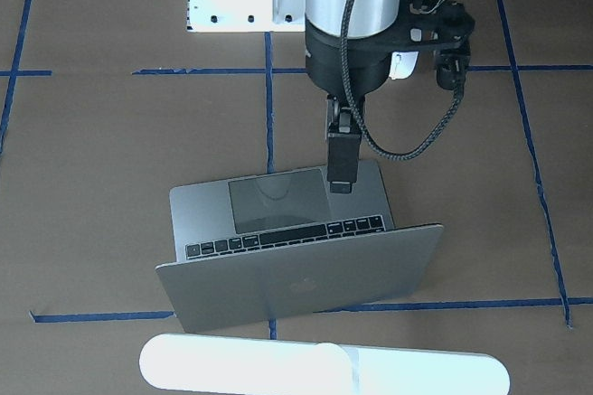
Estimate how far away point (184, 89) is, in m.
0.97
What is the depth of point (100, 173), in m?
0.91
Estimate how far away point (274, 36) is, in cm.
102.6
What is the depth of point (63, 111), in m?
0.95
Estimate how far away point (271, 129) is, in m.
0.96
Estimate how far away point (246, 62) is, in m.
1.01
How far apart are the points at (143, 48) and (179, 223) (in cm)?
33.1
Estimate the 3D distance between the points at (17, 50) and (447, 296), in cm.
76.9
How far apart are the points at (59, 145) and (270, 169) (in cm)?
31.5
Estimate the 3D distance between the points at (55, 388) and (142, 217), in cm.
25.3
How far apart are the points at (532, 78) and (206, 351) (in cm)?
78.2
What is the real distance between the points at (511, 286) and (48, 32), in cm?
82.4
